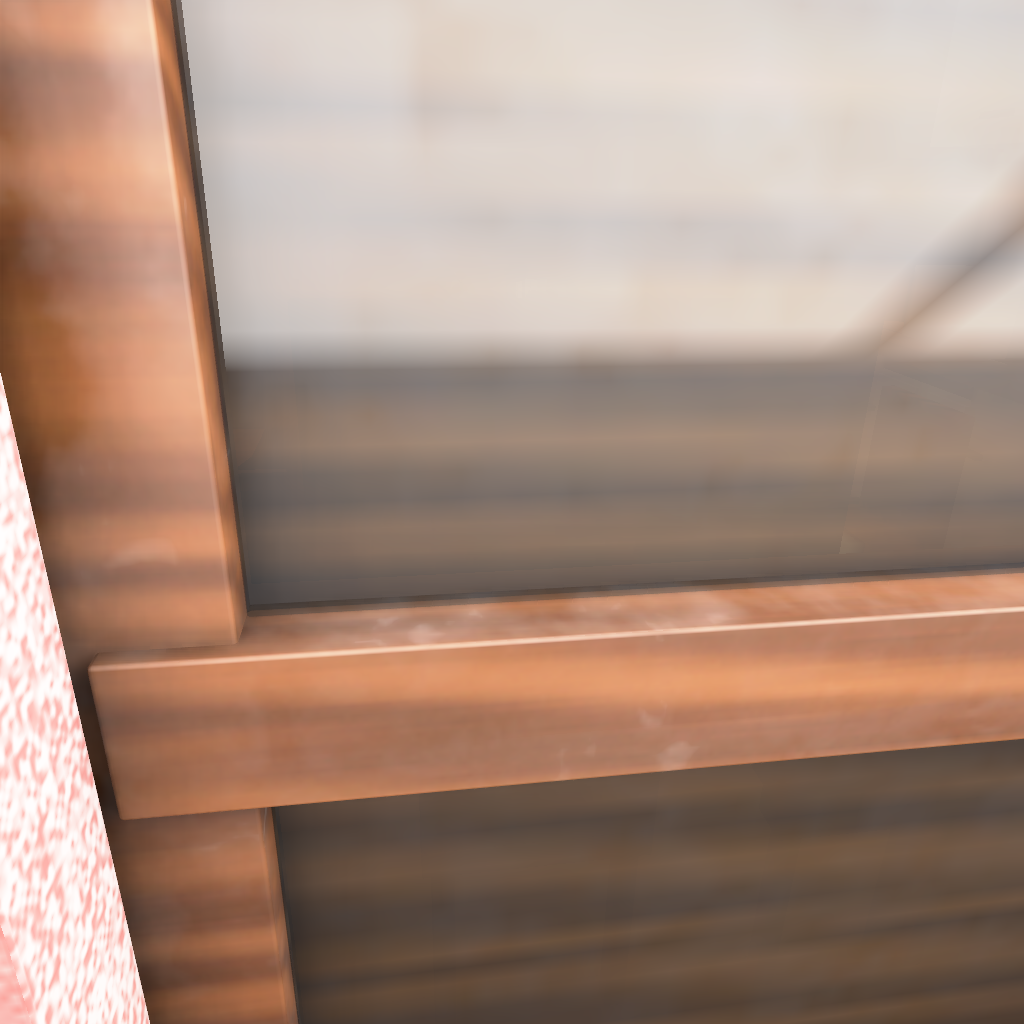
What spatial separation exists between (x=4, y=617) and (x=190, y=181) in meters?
0.143

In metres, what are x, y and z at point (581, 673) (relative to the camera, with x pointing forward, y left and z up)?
(0.310, -0.027, -0.063)

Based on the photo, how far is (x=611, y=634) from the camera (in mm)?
306

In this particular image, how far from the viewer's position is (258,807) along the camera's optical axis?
0.312 metres

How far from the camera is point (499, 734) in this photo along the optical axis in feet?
1.035

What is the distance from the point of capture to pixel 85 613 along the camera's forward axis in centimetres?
28.1

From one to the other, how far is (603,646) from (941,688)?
0.508ft

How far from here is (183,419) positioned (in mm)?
260

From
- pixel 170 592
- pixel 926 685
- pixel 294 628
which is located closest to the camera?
pixel 170 592

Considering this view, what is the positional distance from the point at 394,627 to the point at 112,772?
0.117 m

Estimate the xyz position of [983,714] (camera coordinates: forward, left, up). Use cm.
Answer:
(35.0, -20.8, -9.0)

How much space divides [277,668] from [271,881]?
0.392 feet

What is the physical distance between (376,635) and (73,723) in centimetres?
10.5

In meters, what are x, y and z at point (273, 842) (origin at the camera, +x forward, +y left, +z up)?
(0.354, 0.107, -0.148)

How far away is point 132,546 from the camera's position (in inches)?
10.79

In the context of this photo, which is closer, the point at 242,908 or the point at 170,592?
the point at 170,592

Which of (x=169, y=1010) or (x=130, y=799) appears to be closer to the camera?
(x=130, y=799)

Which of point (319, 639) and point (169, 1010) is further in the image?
point (169, 1010)

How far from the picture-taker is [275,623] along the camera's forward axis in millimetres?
308

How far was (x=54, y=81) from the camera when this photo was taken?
220 millimetres

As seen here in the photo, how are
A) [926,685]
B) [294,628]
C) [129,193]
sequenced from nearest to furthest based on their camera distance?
[129,193], [294,628], [926,685]

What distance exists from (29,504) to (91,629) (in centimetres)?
6.1

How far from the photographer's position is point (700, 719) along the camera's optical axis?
32.8 centimetres
